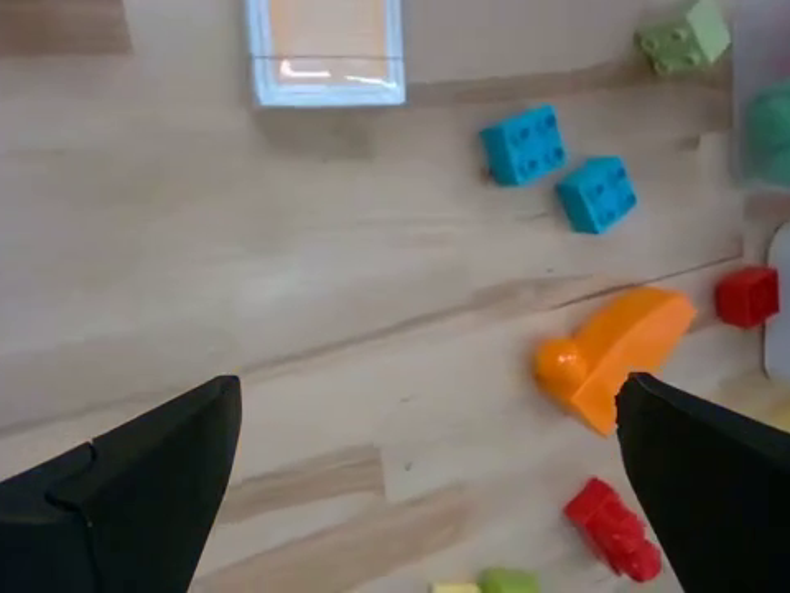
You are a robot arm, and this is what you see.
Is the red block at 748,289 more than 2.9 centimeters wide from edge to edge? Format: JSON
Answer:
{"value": true}
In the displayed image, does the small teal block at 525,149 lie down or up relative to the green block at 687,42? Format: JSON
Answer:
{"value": "down"}
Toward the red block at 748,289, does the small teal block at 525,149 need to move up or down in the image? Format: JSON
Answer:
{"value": "down"}
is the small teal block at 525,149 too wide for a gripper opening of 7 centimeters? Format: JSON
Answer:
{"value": false}
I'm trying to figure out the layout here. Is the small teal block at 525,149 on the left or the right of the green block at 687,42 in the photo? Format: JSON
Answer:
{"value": "left"}
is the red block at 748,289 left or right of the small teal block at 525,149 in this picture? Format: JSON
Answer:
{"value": "right"}
